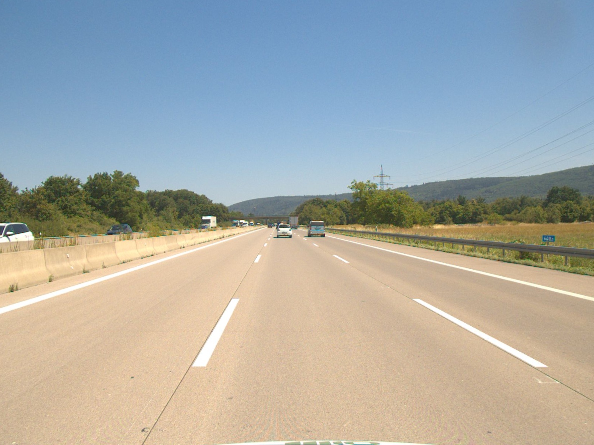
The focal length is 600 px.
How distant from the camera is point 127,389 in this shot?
18.6 feet

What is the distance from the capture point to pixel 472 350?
7.29 m

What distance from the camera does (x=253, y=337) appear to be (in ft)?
26.9

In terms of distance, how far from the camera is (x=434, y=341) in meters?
7.89

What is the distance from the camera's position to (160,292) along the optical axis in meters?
13.5

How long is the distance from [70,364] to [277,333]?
290 centimetres

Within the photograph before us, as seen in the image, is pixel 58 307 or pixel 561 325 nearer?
pixel 561 325

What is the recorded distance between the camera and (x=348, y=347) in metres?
7.48

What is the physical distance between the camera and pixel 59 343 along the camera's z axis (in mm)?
7721

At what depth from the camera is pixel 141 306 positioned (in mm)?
11238

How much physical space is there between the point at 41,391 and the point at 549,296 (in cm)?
1071

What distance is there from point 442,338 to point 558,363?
1.71m

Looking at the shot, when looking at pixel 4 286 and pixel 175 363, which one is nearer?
pixel 175 363

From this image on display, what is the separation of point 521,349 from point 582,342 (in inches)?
41.3

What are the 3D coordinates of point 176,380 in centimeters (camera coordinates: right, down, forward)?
(-120, 150, 597)

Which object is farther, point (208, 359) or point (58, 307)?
point (58, 307)

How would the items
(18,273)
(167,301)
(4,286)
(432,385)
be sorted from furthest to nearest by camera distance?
(18,273)
(4,286)
(167,301)
(432,385)

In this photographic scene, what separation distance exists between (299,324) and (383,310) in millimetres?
2045

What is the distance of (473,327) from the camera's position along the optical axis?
9.01 metres

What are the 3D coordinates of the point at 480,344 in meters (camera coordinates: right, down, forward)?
(2.37, 1.50, 7.72)

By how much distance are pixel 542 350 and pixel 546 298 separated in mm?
5636

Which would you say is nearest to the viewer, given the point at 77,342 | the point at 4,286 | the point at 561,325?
the point at 77,342

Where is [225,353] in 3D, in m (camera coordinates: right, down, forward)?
(-0.85, 1.49, 7.13)
